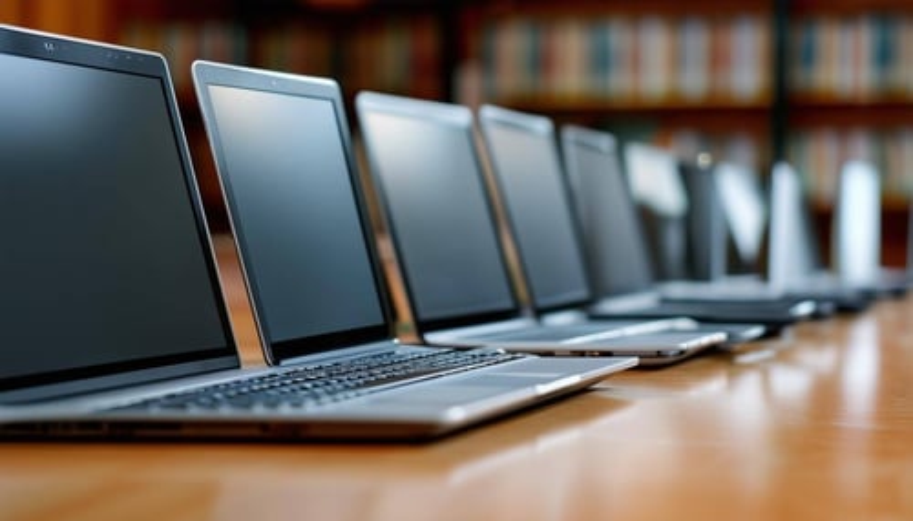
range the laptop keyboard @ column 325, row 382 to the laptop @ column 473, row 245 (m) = 0.6
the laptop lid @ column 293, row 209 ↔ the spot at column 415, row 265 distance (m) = 0.2
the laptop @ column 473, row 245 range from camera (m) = 1.9
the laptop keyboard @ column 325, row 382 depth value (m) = 1.3
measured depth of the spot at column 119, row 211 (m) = 1.3
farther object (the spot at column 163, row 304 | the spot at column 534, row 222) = spot at column 534, row 222
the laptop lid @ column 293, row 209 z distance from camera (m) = 1.5
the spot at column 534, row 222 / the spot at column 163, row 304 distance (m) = 0.8
